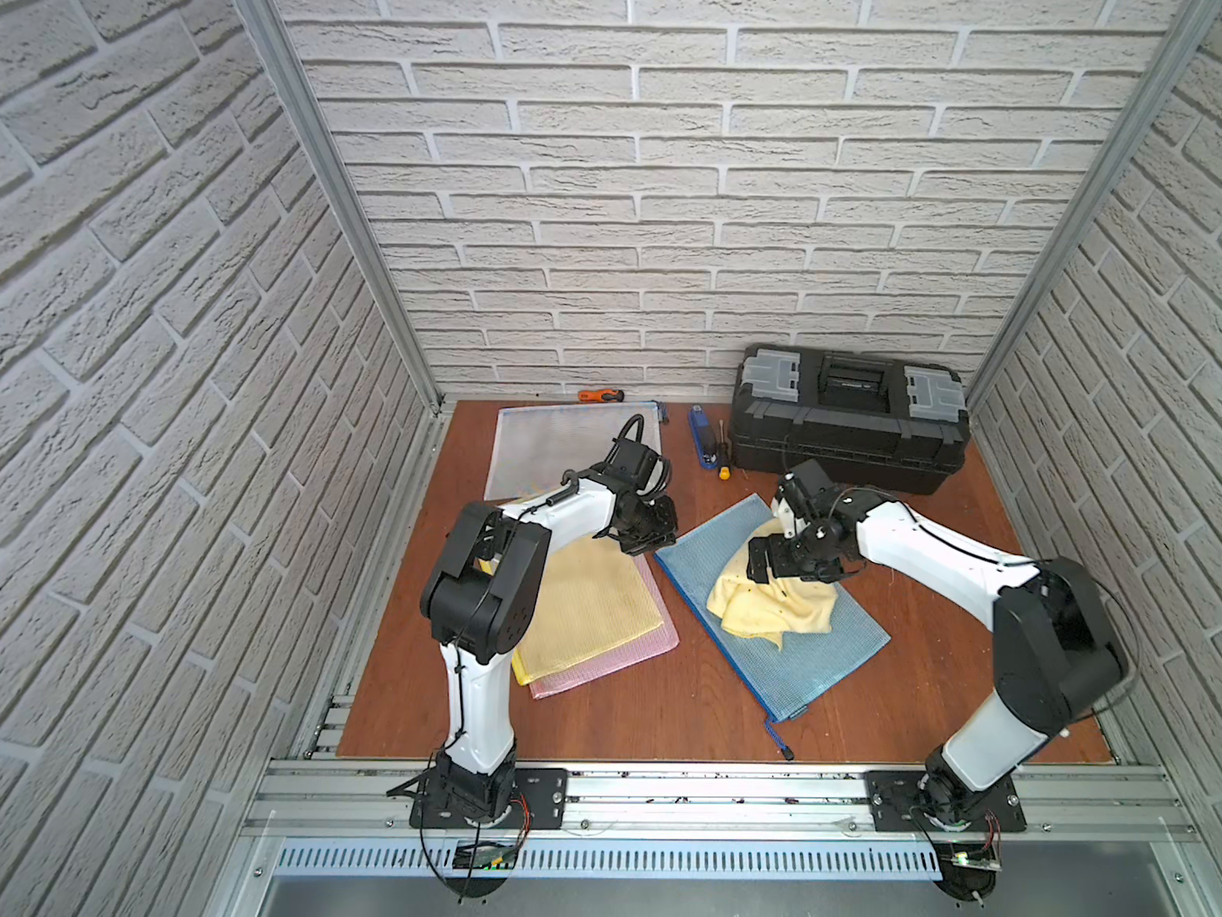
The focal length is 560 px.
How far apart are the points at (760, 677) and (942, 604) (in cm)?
33.8
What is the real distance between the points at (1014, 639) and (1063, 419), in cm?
68.0
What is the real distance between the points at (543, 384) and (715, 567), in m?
0.572
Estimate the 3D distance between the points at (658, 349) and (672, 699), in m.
0.674
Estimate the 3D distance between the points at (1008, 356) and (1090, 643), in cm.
79.9
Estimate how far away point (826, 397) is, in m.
1.028
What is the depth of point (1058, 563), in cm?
49.6
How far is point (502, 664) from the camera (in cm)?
58.0
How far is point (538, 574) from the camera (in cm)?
54.7
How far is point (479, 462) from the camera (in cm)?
111.2
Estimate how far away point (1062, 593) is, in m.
0.504
